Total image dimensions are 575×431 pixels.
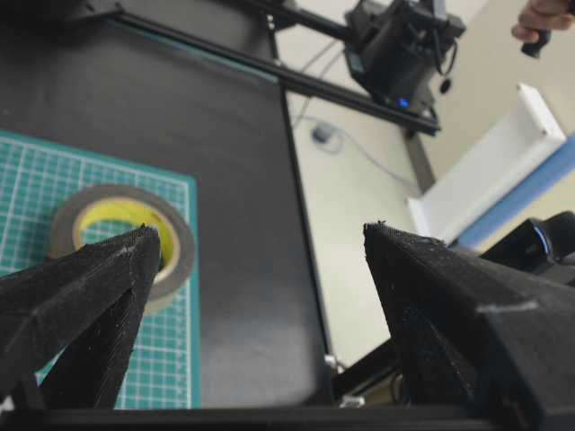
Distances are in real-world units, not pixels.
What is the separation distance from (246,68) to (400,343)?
658 millimetres

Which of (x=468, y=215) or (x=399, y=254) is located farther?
(x=468, y=215)

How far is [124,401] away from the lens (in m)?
0.414

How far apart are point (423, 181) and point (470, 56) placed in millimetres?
496

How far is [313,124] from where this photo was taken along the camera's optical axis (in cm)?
214.8

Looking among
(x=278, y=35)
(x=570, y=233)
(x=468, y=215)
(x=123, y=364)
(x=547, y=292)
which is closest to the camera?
(x=547, y=292)

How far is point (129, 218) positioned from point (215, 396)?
0.171m

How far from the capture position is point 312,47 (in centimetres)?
208.4

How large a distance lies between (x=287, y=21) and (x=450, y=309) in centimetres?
82.1

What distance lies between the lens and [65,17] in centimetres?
61.0

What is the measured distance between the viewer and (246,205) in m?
0.602

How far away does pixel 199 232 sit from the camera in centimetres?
55.0

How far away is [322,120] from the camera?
2173mm

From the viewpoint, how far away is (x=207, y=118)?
0.657 m

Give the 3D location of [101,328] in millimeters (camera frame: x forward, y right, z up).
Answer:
(135, -41, -27)

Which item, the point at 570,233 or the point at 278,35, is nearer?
the point at 570,233

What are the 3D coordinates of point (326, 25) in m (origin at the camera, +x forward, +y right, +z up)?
(0.899, 0.079, 0.293)

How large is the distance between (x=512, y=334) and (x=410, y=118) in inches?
30.82

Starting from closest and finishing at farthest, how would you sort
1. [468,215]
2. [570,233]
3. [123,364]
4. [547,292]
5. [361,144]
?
[547,292] → [123,364] → [570,233] → [468,215] → [361,144]

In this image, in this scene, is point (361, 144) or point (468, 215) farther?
point (361, 144)

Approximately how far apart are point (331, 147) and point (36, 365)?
6.722 feet

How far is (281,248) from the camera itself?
0.587 m

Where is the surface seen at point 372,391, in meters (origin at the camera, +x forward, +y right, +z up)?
(0.481, 0.081, -0.151)
